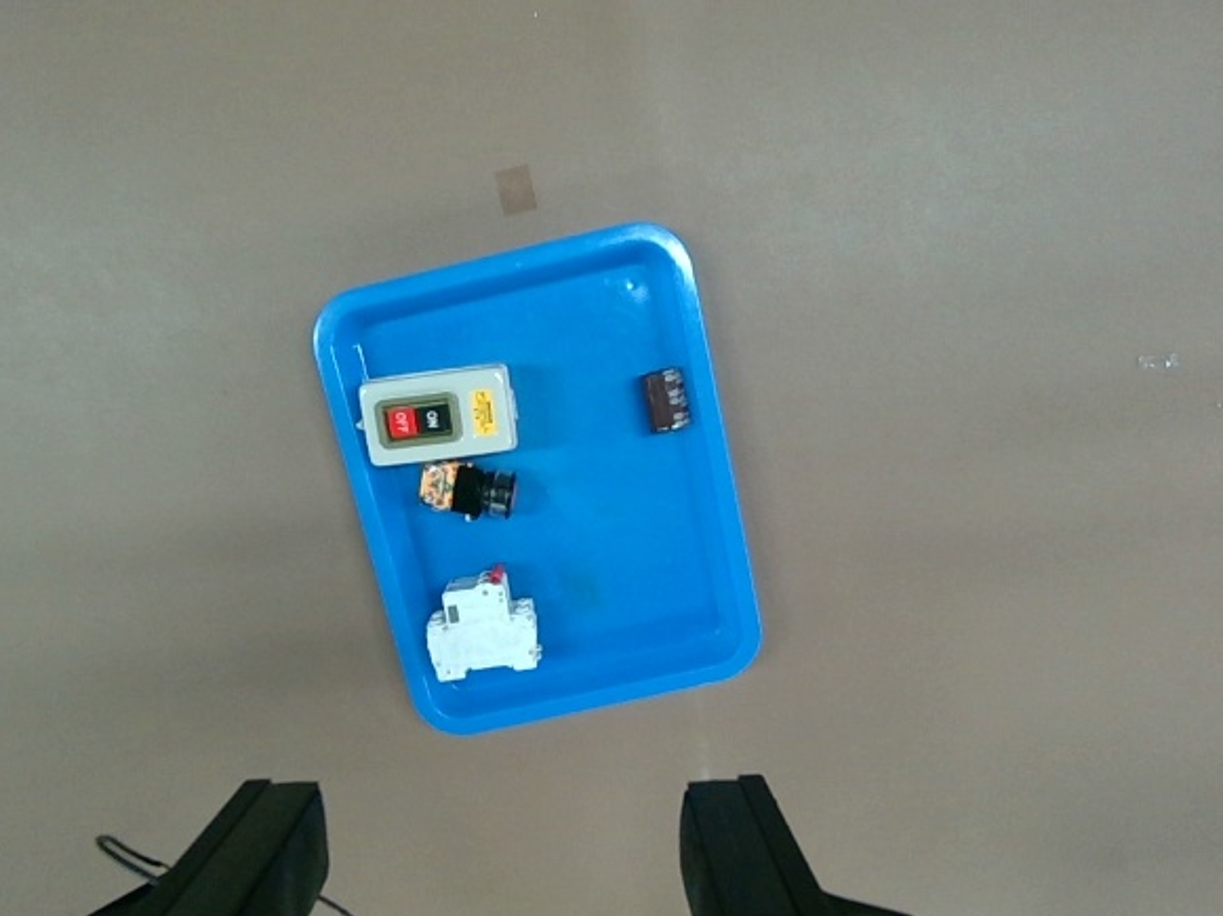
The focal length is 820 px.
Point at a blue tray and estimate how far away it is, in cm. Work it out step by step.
Pixel: (622, 538)
Opposite edges: (491, 257), (593, 707)
Span in pixels = sqrt((593 - 491)^2 + (707 - 257)^2) = 461 px
Actual span: about 33.1 cm
Depth = focal length * actual span / span in pixels = 820 * 33.1 / 461 = 58.9 cm
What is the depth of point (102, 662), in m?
0.64
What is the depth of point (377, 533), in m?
0.58
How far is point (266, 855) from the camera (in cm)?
16.1
